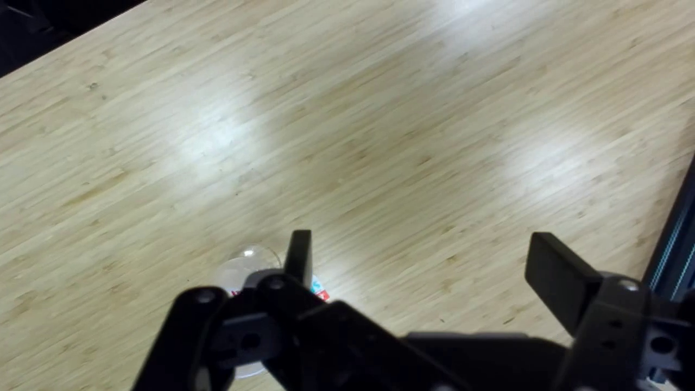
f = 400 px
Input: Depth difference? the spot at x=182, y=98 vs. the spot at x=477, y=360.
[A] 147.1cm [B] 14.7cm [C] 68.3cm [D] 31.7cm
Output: D
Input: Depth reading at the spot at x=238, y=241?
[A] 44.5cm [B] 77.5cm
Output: A
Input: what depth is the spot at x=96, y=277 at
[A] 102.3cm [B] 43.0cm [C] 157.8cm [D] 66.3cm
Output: B
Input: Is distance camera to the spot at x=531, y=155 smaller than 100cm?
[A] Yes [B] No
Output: A
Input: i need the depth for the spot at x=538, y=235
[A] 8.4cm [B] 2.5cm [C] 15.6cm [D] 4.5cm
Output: C
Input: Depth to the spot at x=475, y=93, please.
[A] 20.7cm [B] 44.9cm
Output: B
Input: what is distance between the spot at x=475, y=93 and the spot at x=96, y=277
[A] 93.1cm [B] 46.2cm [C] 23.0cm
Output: B
